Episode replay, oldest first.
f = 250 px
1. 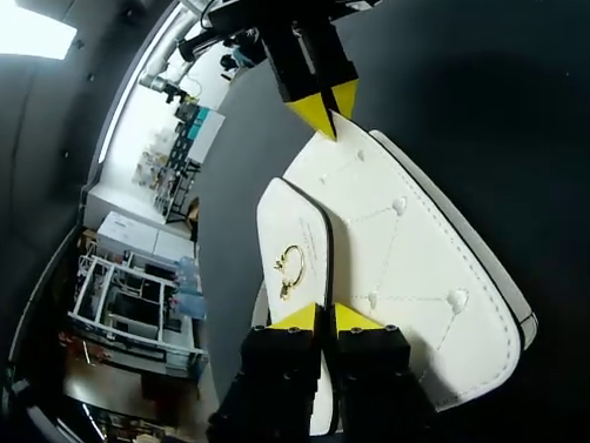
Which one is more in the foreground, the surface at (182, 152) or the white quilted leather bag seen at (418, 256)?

The white quilted leather bag seen at (418, 256)

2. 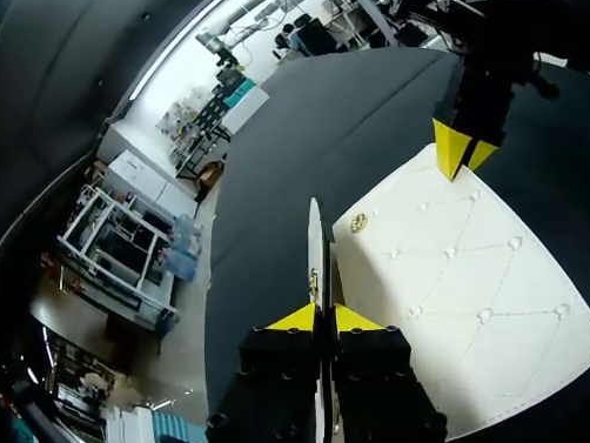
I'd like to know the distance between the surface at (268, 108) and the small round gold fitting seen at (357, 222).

110 cm

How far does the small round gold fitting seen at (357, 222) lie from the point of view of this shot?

20 cm

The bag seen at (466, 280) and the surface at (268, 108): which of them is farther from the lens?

The surface at (268, 108)

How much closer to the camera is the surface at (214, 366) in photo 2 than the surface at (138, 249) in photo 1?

330 cm

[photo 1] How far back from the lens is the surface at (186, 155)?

460 cm

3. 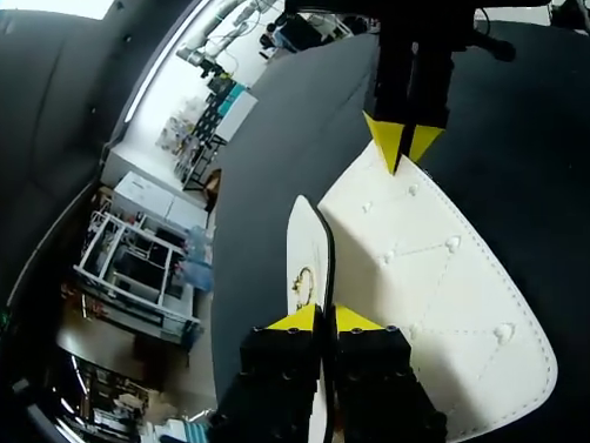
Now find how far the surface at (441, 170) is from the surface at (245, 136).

98 cm

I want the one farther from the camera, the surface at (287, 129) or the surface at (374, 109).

The surface at (287, 129)

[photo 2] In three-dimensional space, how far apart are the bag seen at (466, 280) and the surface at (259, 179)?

56 cm

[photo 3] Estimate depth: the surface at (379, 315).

13 cm

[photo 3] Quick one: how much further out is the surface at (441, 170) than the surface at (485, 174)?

4 cm

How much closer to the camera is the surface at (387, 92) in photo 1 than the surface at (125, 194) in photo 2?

339 cm

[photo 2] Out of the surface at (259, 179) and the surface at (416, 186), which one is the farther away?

The surface at (259, 179)

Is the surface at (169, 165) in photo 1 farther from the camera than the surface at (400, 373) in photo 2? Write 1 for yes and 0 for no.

1

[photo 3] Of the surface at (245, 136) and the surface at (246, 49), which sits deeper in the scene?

The surface at (246, 49)

